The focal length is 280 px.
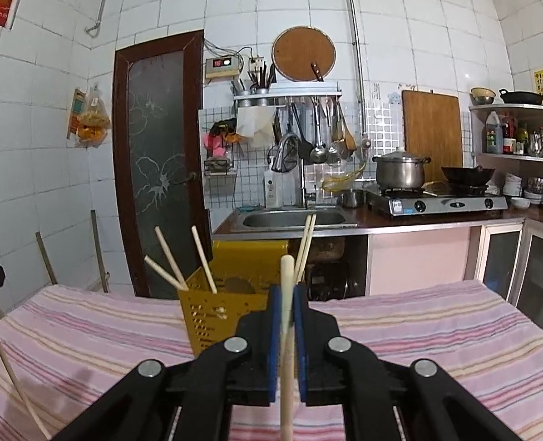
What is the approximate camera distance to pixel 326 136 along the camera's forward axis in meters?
1.455

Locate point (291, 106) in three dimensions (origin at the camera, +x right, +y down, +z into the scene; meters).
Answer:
(0.103, -0.619, 1.440)

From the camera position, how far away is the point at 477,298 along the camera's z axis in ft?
1.351

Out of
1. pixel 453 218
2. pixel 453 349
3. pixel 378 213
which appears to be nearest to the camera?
pixel 453 349

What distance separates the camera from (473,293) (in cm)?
43.3

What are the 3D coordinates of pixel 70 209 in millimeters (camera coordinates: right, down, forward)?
(-1290, -65, 1450)

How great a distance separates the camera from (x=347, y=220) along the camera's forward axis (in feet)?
3.866

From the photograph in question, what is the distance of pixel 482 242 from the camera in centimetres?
103.1

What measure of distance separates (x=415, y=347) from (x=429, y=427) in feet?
1.220

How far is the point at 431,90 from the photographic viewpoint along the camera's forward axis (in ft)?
4.676

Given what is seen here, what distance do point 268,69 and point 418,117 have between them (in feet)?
3.098

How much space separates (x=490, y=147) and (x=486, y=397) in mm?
1738

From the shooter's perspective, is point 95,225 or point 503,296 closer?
point 503,296

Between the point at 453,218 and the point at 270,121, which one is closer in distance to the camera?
the point at 453,218

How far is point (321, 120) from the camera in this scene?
1.446m

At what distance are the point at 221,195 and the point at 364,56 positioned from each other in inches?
47.56

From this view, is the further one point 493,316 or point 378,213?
point 378,213

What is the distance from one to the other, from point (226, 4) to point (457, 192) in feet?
5.754

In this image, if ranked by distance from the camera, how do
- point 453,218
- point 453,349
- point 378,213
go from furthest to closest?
point 378,213 → point 453,218 → point 453,349

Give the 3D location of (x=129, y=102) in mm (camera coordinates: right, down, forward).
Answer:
(-939, -762, 1550)

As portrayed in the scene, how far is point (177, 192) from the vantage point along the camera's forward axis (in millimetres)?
1661

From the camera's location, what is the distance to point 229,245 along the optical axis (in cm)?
38.4

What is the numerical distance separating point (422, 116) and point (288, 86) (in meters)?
0.836
